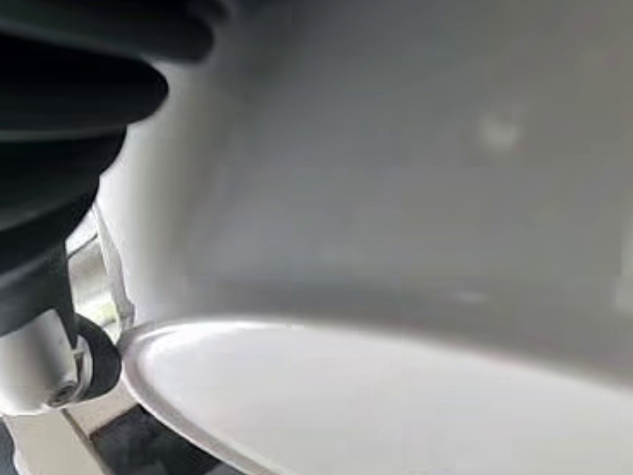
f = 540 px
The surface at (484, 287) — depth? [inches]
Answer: ~2.8 inches
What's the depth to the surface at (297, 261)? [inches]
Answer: ~3.2 inches
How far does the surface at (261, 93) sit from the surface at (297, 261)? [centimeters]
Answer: ~2.6 centimeters
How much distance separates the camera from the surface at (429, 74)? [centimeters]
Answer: ~7.5 centimeters
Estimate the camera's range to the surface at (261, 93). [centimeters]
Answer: ~8.4 centimeters
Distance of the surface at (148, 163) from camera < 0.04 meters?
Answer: No
